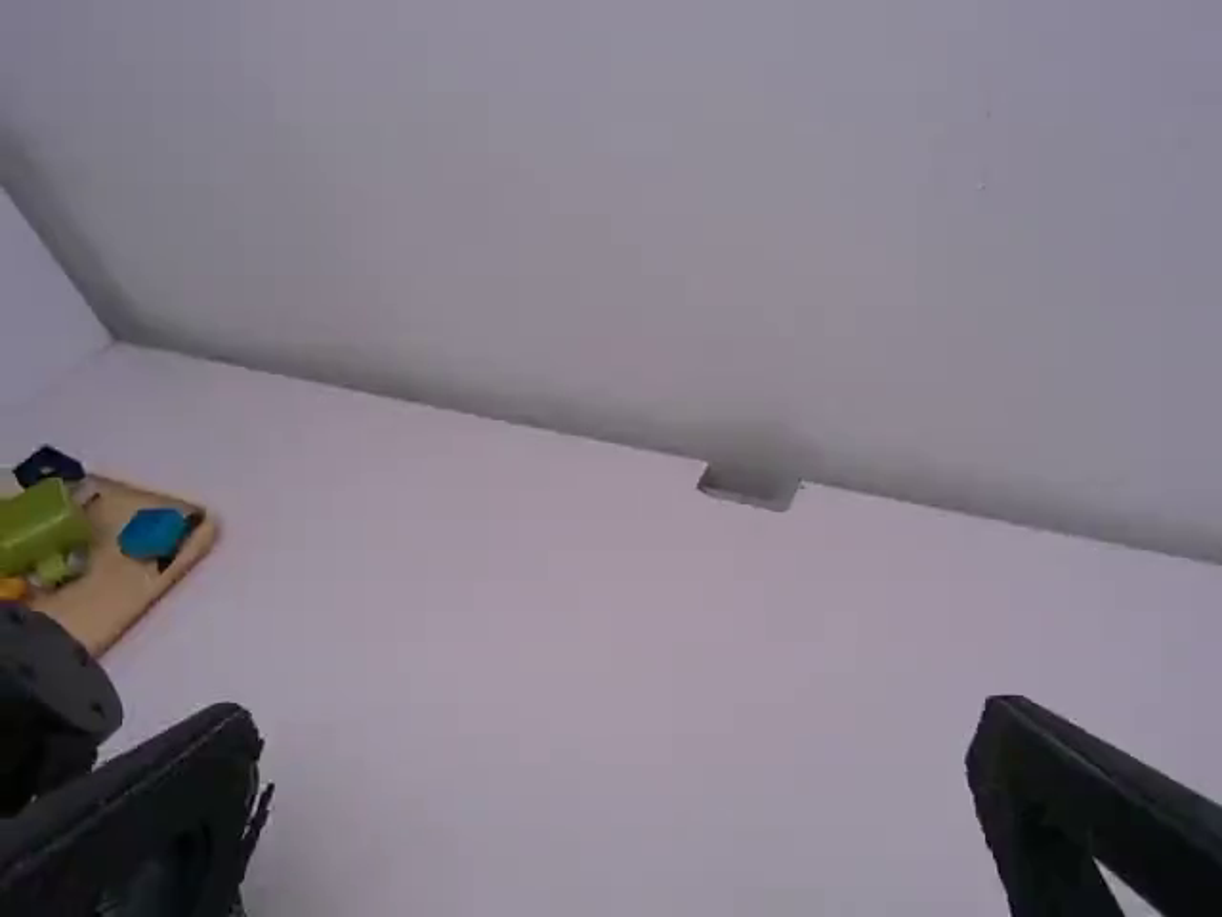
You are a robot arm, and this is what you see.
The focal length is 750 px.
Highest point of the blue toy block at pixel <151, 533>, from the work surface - 0.030 meters
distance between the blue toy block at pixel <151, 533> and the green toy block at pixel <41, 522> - 0.088 meters
